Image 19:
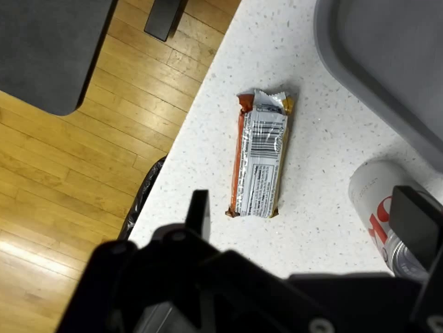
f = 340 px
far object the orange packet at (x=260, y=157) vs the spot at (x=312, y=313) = the orange packet at (x=260, y=157)
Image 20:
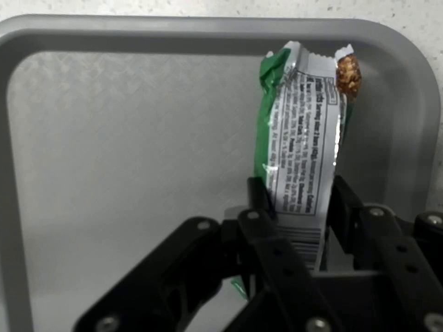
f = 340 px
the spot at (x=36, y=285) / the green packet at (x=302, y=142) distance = 25.0 cm
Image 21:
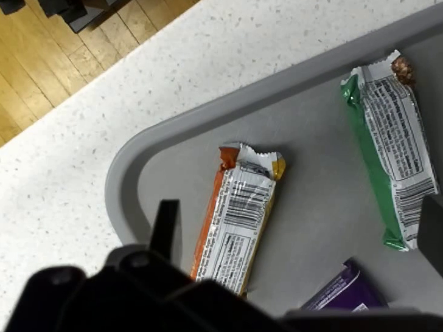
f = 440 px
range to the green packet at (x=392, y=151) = 28.6 cm
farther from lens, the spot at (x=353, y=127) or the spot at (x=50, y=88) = the spot at (x=50, y=88)
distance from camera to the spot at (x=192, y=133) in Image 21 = 30.7 cm
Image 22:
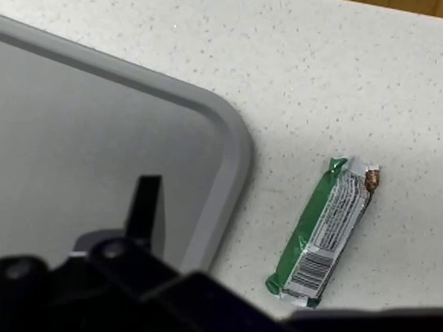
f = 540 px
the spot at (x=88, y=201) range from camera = 43.4 cm
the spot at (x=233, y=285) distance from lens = 47.2 cm
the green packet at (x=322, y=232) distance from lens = 43.6 cm
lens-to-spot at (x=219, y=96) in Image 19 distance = 28.9 cm
